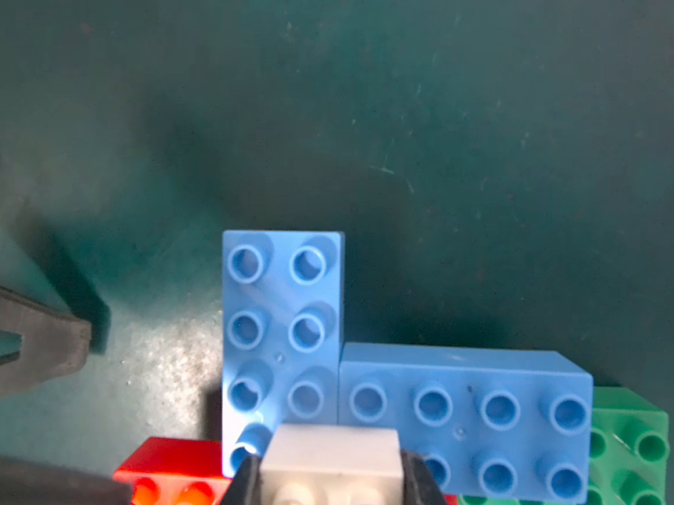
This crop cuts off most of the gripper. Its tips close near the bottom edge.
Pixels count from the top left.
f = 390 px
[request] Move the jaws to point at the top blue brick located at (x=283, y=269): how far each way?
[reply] Correction is 1.3 cm to the left and 4.0 cm up.
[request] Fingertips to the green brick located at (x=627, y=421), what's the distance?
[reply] The gap is 9.0 cm.
